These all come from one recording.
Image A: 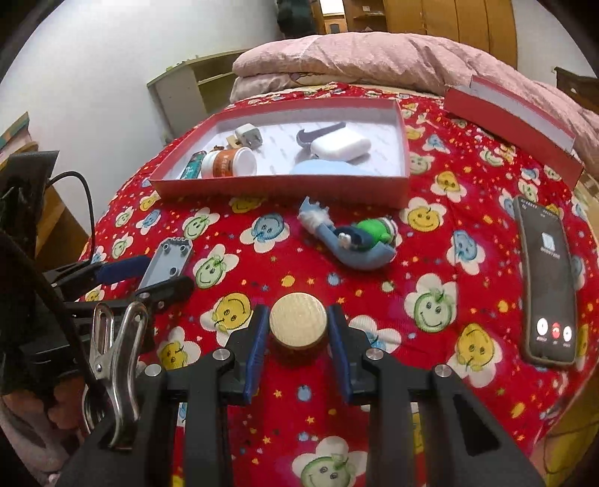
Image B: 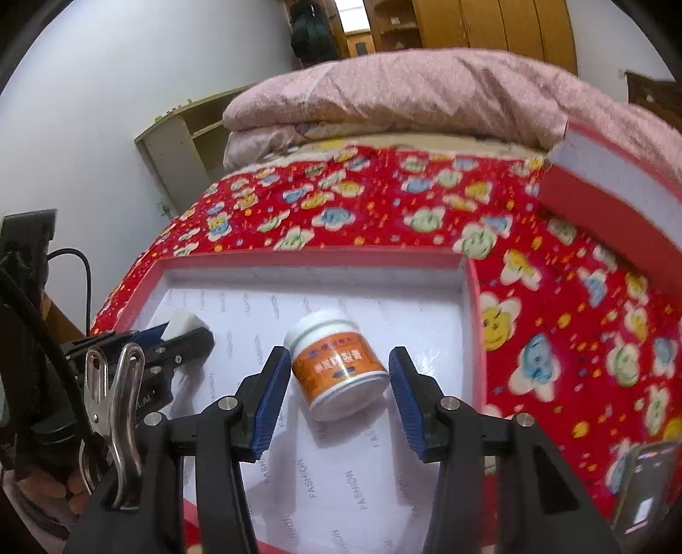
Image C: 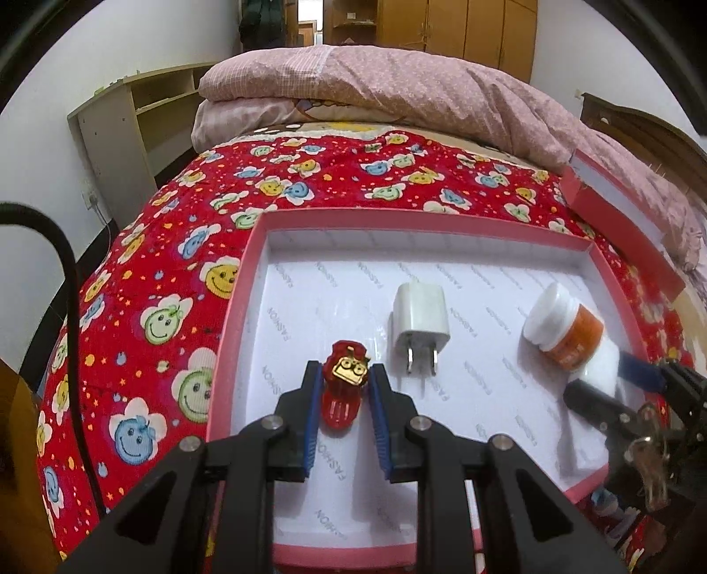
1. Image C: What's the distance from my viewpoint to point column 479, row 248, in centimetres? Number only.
17.2
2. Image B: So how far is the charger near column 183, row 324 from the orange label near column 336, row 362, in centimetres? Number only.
12.1
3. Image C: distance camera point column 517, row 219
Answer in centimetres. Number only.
23.7
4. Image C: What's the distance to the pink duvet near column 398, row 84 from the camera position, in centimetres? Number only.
44.1
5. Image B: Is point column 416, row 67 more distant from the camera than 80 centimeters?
No.
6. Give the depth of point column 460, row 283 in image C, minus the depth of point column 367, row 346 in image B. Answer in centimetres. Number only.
4.1
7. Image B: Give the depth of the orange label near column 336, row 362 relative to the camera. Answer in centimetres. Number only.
10.9
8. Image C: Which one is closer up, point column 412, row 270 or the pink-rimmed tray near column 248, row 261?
pink-rimmed tray near column 248, row 261
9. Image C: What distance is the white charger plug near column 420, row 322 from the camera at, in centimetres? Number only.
11.9
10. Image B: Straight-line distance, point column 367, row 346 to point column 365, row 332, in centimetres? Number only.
3.3
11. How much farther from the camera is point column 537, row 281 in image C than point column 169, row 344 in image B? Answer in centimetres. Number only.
3.2
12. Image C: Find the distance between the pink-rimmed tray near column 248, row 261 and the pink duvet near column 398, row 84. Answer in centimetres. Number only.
57.4
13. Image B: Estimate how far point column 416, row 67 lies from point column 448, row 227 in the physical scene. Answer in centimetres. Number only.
50.9
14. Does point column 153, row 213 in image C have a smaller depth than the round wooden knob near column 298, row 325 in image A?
No.
